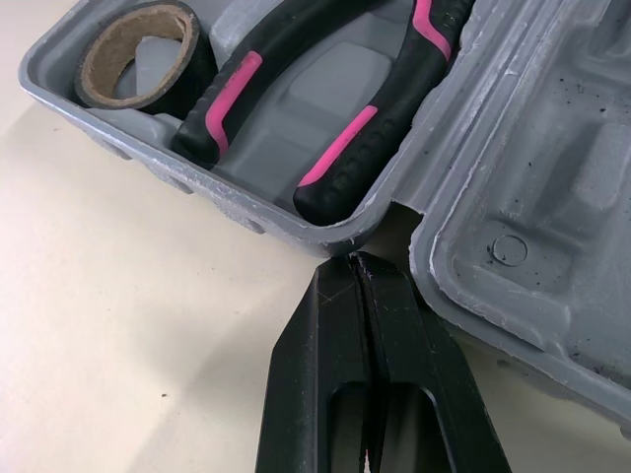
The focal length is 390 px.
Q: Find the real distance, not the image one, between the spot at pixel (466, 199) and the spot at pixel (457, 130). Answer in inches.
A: 0.7in
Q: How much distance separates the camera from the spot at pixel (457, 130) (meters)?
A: 0.089m
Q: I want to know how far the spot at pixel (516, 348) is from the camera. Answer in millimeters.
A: 71mm
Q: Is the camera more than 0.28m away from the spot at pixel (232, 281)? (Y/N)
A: N
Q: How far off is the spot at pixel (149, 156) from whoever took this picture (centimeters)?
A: 9.6cm
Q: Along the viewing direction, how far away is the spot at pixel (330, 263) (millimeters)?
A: 83mm
